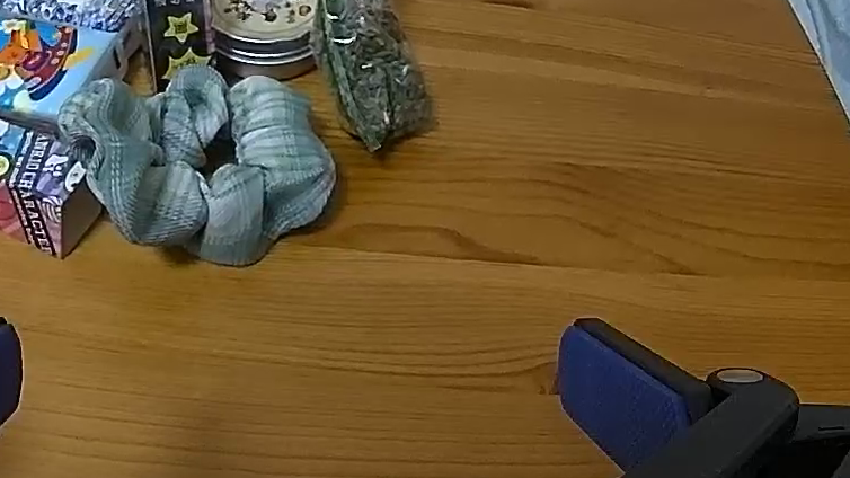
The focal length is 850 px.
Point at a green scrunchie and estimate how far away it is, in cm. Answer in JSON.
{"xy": [142, 149], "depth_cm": 24.1}
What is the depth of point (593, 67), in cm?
34.2
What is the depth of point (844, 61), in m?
0.457
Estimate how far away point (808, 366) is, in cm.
23.5
